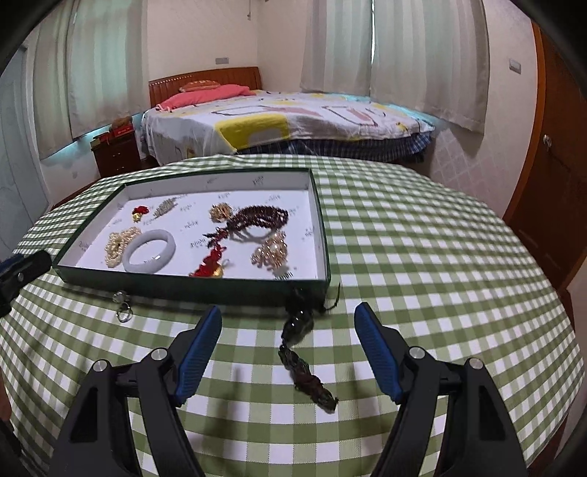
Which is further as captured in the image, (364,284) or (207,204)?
(207,204)

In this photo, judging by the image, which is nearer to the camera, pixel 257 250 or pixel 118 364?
pixel 118 364

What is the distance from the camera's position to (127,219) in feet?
0.929

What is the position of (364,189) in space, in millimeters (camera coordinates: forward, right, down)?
(339, 126, -100)

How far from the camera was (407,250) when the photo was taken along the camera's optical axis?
0.757ft

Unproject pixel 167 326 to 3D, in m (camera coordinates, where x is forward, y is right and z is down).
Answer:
(0.162, -0.099, 0.063)

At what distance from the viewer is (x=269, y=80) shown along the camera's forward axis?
2.145 metres

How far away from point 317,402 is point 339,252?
5.87 inches

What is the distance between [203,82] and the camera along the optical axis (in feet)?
5.406

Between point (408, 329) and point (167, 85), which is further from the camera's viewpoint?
point (167, 85)

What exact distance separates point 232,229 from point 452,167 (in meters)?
1.604

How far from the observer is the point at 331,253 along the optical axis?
0.748 ft

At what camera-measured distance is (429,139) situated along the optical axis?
1.092 meters

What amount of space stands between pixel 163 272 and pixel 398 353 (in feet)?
0.713

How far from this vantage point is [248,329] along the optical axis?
16.5 cm

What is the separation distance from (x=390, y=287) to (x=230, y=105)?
3.399ft

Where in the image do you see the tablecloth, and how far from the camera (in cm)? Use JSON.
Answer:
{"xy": [422, 257], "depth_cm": 22.3}

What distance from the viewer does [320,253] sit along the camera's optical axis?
198 mm
